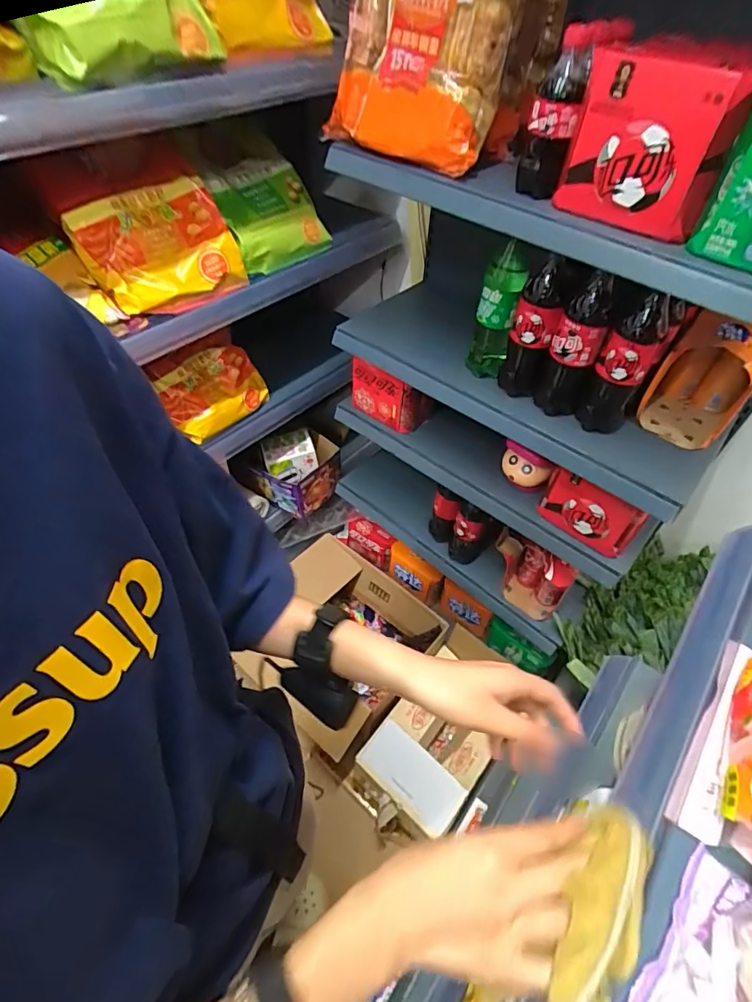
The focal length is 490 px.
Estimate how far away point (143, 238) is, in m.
0.79
